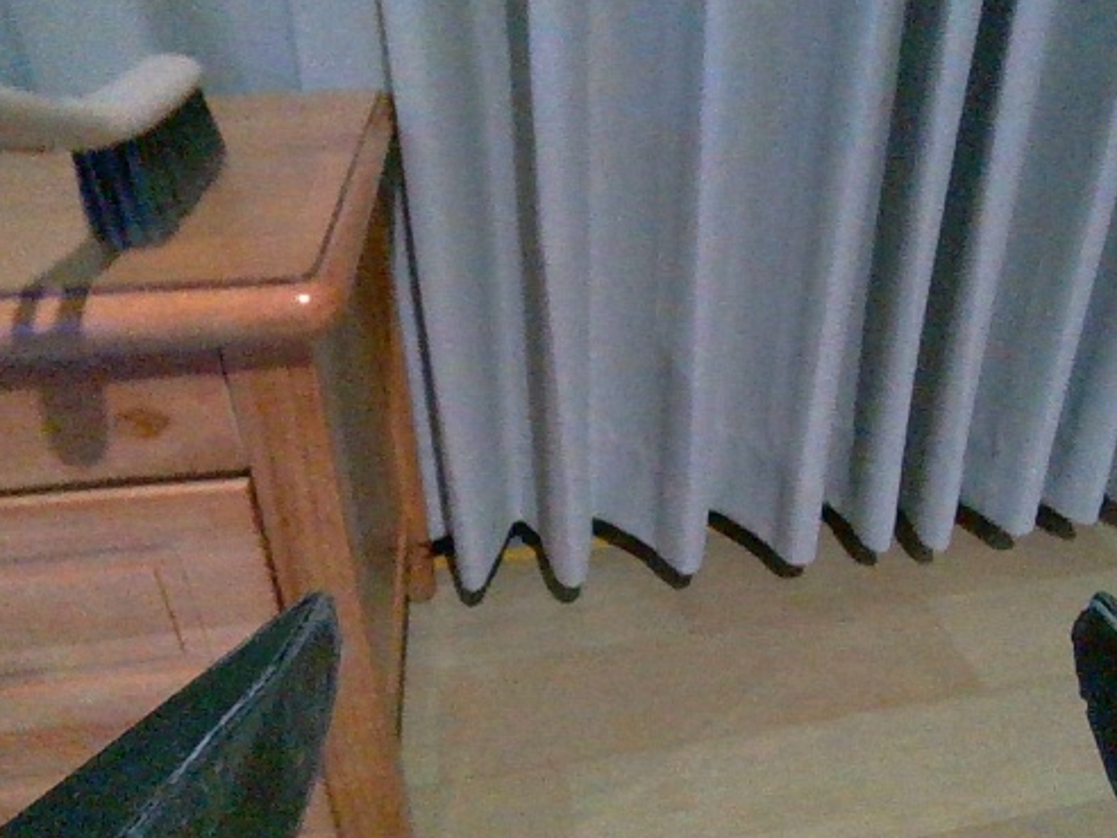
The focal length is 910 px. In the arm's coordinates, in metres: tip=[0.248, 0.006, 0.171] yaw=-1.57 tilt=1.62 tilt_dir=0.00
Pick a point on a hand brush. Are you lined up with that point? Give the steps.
Hand brush: pixel (116, 137)
Spot straight below the gripper: below the image
Error right in the image ≈ -0.242 m
Error up in the image ≈ 0.343 m
Image right, in the arm's axes = (cos(yaw), sin(yaw)) = (cos(-1.57), sin(-1.57)) = (0.001, -1.000)
Image up, in the arm's axes = (-sin(yaw), cos(yaw)) = (1.000, 0.001)
Move = error right × image right + error up × image up = -0.242 × (0.001, -1.000) + 0.343 × (1.000, 0.001) = (0.343, 0.242) m
New position = tip + move = (0.248, 0.006) + (0.343, 0.242) = (0.591, 0.248) m
Length of the move = √(0.343² + 0.242²) = 0.420 m
Lined up (within 0.02 m)? 0.420 ≥ 0.02, so no
